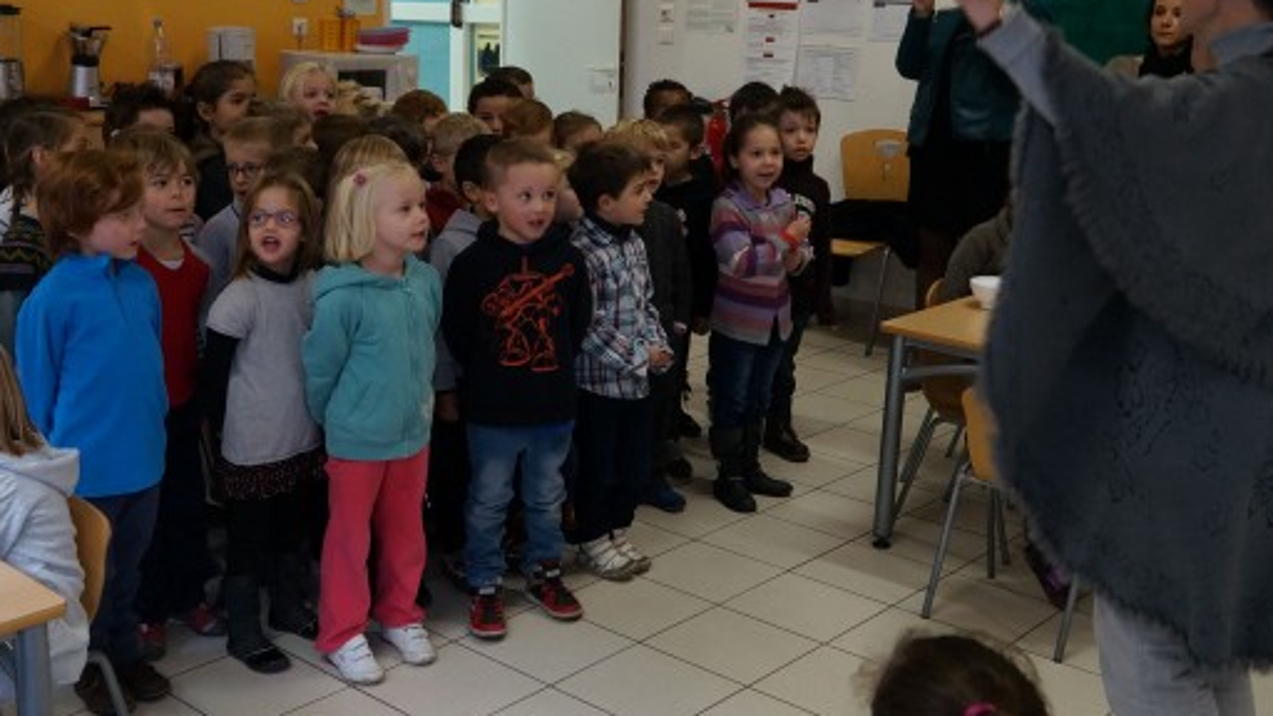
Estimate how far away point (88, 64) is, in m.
6.070
